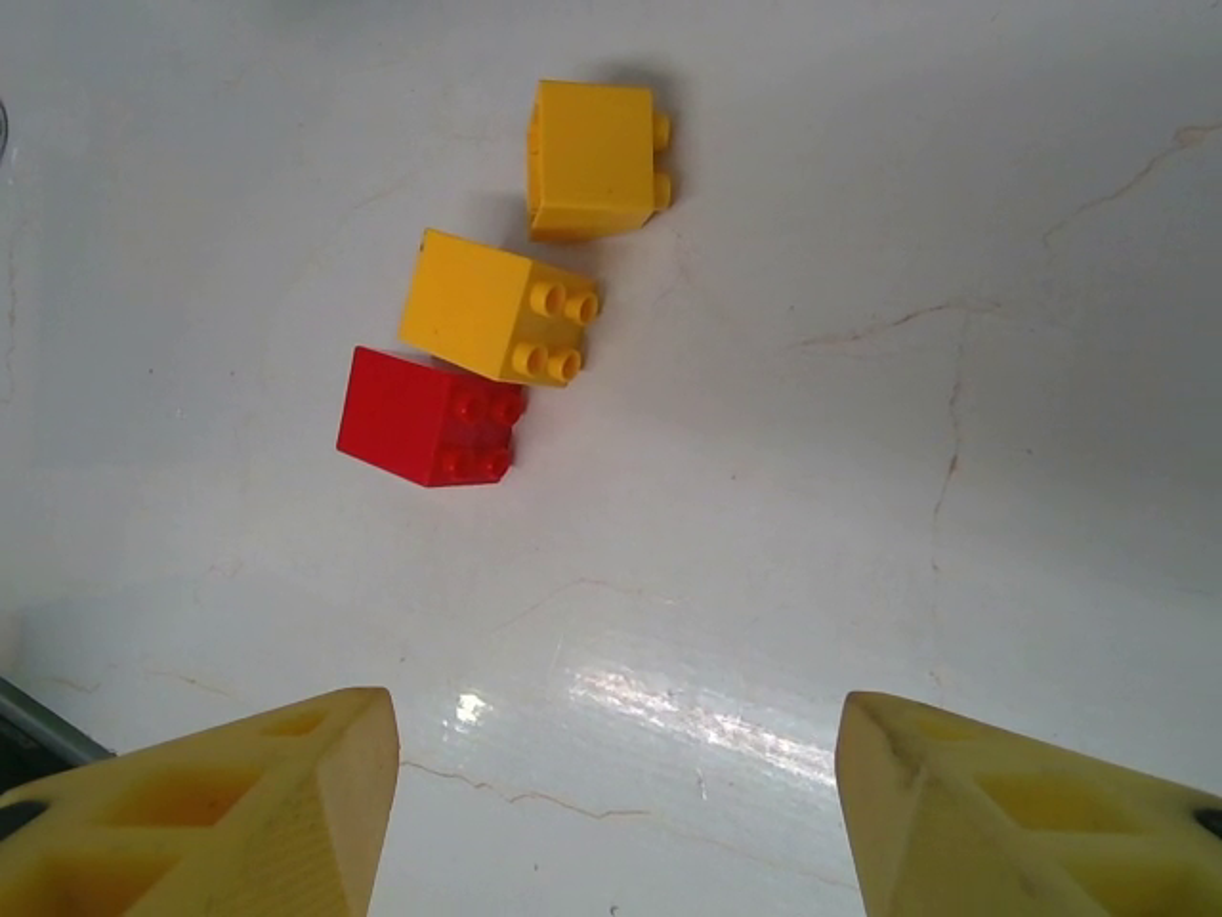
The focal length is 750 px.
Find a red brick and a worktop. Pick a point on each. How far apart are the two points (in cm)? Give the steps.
Red brick: pixel (430, 423), depth: about 20.1 cm
Worktop: pixel (955, 287), depth: about 16.4 cm
Difference across the image: about 12.7 cm
Depth difference = 20.1 - 16.4 = 3.7 cm
Distance = sqrt(difference across the image^2 + depth difference^2) = sqrt(12.7^2 + 3.7^2) = 13.2 cm
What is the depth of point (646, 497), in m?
0.204
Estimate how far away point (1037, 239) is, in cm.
15.6
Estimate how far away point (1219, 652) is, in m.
0.142
